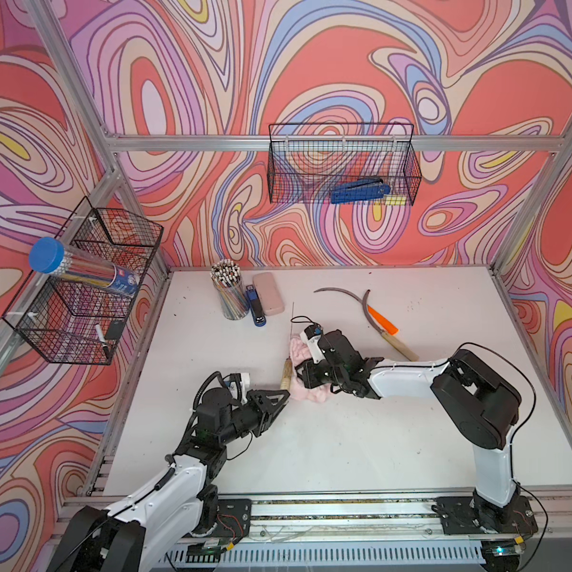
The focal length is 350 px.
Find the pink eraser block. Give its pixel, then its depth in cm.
(270, 292), 112.4 cm
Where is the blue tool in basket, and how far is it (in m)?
(375, 188), 0.874 m
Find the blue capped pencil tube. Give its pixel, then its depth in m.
(48, 255), 0.634 m
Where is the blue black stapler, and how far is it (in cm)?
(254, 303), 107.9 cm
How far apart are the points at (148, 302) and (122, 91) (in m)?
0.616
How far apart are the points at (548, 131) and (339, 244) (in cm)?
64.9
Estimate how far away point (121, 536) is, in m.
0.423
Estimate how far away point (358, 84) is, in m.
0.837
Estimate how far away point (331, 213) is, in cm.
111.7
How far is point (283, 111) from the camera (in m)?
0.880
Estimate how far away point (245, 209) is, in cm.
109.2
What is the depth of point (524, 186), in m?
1.033
